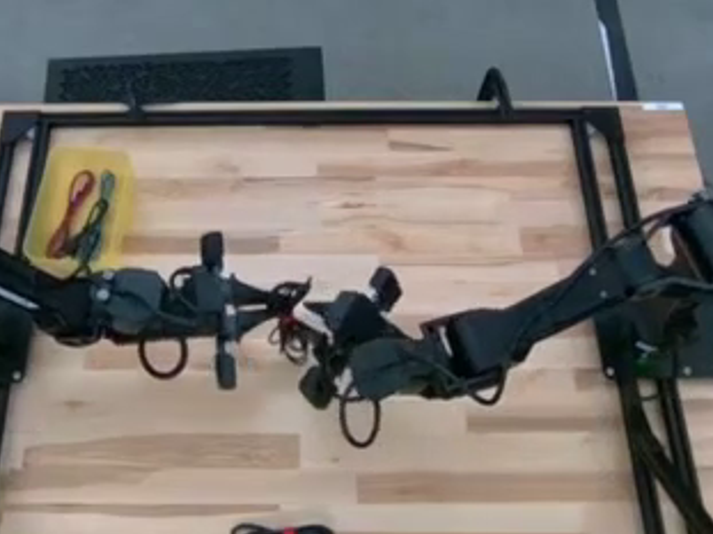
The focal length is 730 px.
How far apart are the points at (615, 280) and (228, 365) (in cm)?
41.9
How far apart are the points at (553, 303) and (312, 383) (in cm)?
27.6
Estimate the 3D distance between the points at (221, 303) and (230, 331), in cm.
6.0
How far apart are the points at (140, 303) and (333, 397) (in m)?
0.250
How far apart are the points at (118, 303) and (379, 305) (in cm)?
31.0
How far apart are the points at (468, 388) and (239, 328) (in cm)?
26.6
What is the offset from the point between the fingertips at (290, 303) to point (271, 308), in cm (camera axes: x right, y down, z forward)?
-2.2, 0.4, -1.5
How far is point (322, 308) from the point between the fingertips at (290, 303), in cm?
4.2
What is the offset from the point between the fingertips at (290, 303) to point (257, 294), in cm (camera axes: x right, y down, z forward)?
-3.9, -1.3, -1.4
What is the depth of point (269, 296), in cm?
88.7
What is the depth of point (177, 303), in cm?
85.0
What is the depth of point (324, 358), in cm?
85.9
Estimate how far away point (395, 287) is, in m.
0.890
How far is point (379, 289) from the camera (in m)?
0.871
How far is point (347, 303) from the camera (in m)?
0.805
